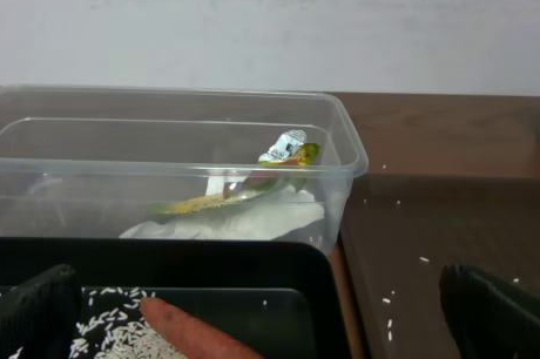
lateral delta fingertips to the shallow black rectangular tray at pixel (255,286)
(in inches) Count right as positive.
-0.2
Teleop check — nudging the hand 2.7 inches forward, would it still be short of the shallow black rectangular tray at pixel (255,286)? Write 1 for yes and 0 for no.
1
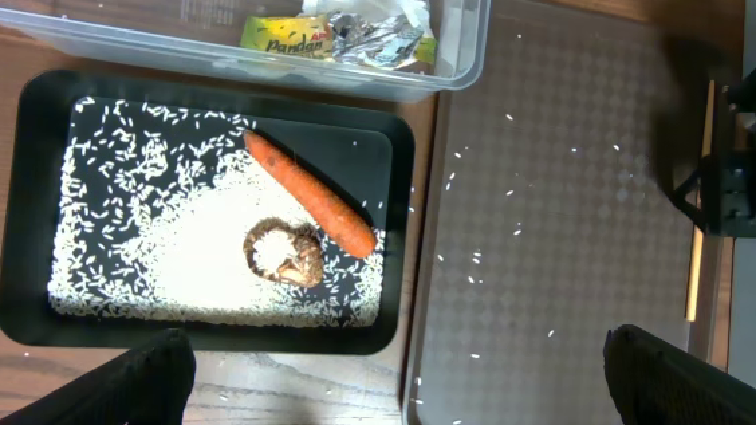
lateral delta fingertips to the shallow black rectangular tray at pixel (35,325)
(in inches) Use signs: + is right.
-10.5
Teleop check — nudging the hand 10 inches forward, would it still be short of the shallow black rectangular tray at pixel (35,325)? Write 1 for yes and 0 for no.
0
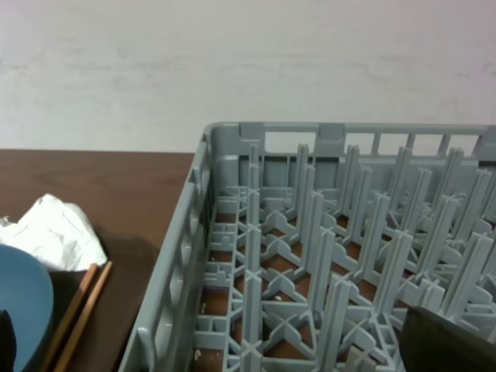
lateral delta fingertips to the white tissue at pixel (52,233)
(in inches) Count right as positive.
-6.4
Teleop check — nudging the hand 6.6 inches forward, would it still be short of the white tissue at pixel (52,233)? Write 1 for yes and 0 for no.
1
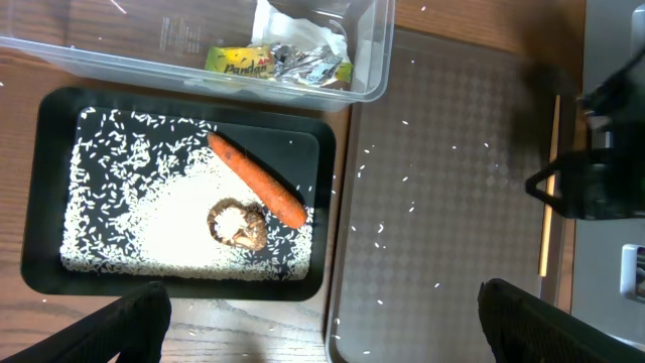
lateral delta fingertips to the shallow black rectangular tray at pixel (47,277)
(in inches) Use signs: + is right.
-10.6
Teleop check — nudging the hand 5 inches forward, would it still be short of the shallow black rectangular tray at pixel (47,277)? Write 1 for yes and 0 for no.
1
